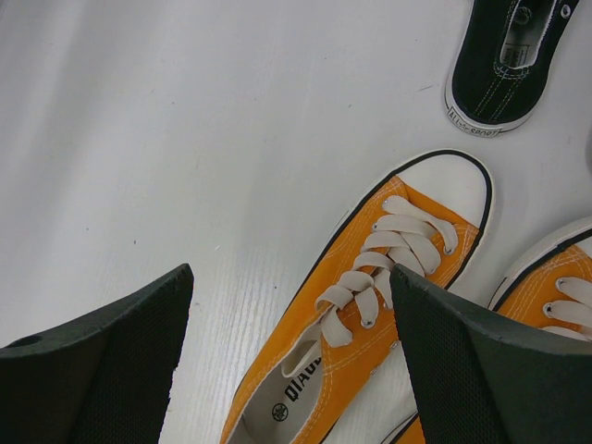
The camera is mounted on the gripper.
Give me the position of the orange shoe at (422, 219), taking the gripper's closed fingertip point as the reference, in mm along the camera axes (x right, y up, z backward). (81, 23, -74)
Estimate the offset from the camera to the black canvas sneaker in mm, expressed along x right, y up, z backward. (121, 84, -216)
